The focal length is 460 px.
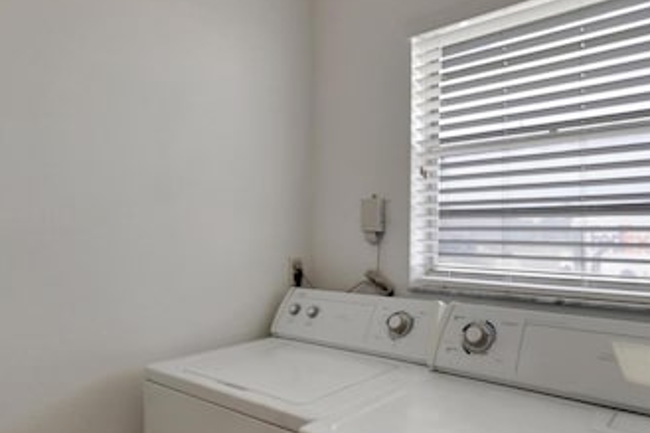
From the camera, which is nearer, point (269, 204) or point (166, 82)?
point (166, 82)

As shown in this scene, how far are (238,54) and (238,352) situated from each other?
1.11m

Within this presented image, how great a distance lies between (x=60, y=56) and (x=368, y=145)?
106 cm

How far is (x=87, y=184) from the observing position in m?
1.42

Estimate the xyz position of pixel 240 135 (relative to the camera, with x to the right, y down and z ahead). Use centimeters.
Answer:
(-32, -31, 181)

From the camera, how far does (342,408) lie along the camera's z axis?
1049 millimetres

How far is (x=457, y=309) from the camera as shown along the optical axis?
135 centimetres

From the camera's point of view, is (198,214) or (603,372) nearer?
(603,372)

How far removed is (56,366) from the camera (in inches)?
53.3

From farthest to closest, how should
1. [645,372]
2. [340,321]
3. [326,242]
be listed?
[326,242] → [340,321] → [645,372]

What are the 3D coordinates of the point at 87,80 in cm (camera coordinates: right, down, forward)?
(-69, -40, 142)

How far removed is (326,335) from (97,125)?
3.29 ft

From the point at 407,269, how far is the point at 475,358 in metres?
0.50

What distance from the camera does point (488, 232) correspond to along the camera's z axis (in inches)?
60.2

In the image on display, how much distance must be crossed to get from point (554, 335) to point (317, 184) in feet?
3.89

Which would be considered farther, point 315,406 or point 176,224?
point 176,224

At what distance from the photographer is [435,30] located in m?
1.63

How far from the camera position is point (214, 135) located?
1723 mm

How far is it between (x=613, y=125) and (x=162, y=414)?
5.00ft

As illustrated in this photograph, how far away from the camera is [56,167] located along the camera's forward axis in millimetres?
1358

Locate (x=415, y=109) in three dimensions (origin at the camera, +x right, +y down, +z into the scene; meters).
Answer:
(0.35, -0.40, 1.71)

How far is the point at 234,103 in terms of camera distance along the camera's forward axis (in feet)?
5.86

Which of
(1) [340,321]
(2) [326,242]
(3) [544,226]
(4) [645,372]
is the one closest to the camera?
(4) [645,372]
